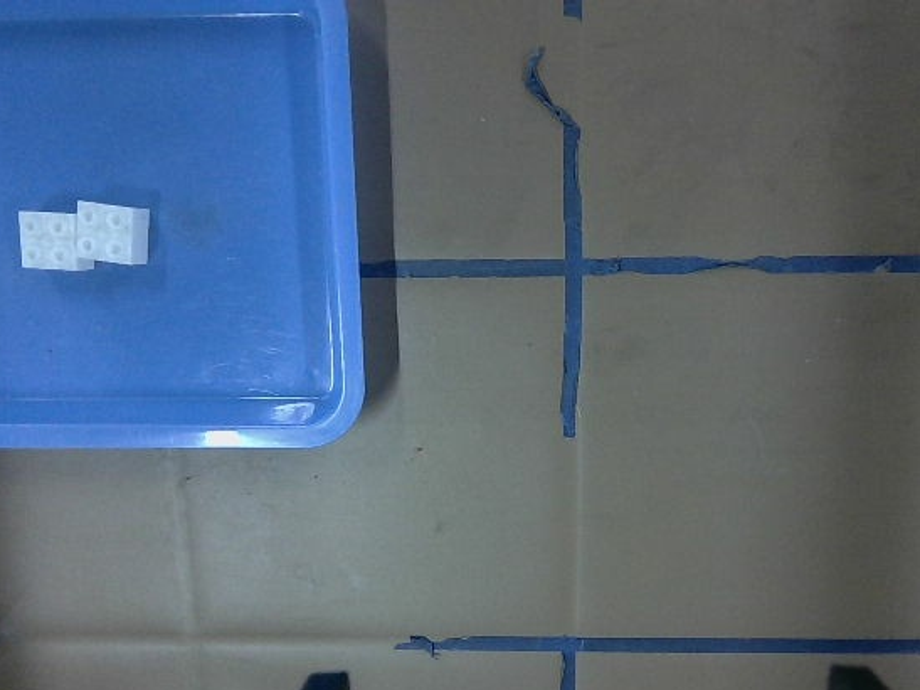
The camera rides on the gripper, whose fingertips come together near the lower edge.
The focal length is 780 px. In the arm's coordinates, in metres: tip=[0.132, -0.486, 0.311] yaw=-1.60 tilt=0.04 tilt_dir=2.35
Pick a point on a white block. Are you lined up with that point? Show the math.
White block: at (113, 231)
Going straight down, the gripper lands at: (563, 423)
Error right in the picture: about -0.253 m
Error up in the picture: about 0.118 m
Picture right, in the arm's axes = (cos(yaw), sin(yaw)) = (cos(-1.60), sin(-1.60)) = (-0.029, -1.000)
Picture up, in the arm's axes = (-sin(yaw), cos(yaw)) = (1.000, -0.029)
Move = error right * picture right + error up * picture up = -0.253 * (-0.029, -1.000) + 0.118 * (1.000, -0.029) = (0.125, 0.250) m
Target = tip + move = (0.132, -0.486) + (0.125, 0.250) = (0.257, -0.236) m
Length of the move = sqrt(0.125^2 + 0.250^2) = 0.280 m
Lined up (within 0.02 m)? 0.280 >= 0.02, so no
